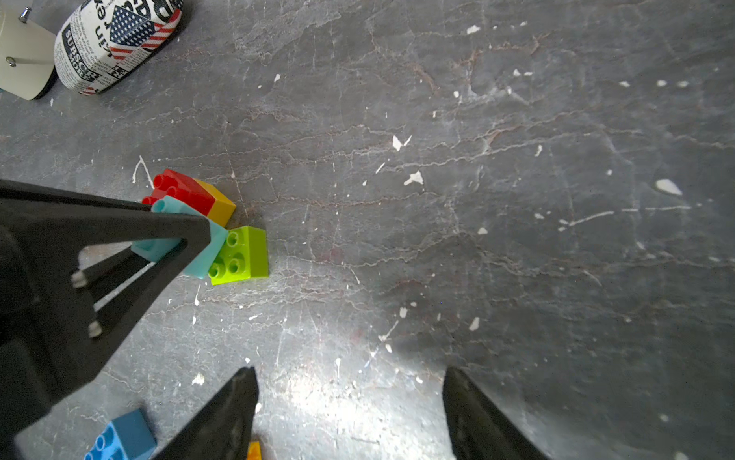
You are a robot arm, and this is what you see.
> Give me the range from the camera to the lime brick at (242,250).
Options: 7.4cm | 16.1cm
16.1cm
> Estimate the camera's range to the spot at pixel (415,170).
Options: 15.9cm | 9.4cm
15.9cm
> Which of the spot at pixel (490,317) and the spot at pixel (90,13) is the camera farther from?
Options: the spot at pixel (490,317) | the spot at pixel (90,13)
the spot at pixel (90,13)
> Estimate, in the real 3D scene, the distance from the spot at pixel (650,439) to the lime brick at (242,250).
Options: 32.5cm | 21.1cm
21.1cm
> which is deeper the spot at pixel (650,439) or the spot at pixel (211,101)
Options: the spot at pixel (211,101) | the spot at pixel (650,439)
the spot at pixel (211,101)
> Depth reading at the spot at pixel (81,184)?
Options: 52.8cm | 25.5cm
25.5cm
